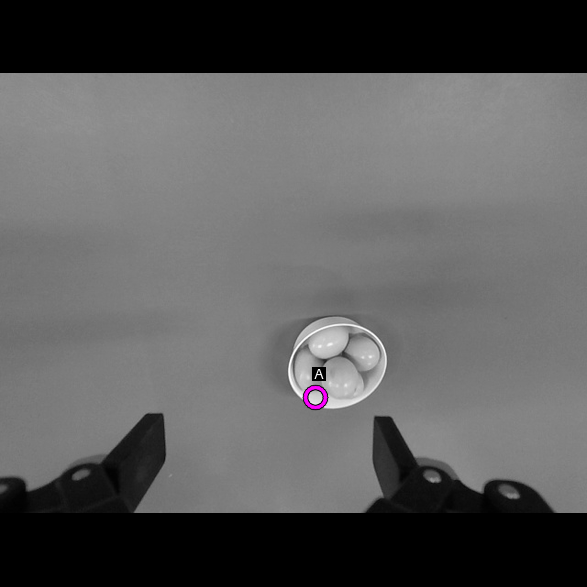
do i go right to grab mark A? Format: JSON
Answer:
{"estimate": true}
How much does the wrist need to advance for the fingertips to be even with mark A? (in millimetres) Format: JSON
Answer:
{"estimate_mm": 254}
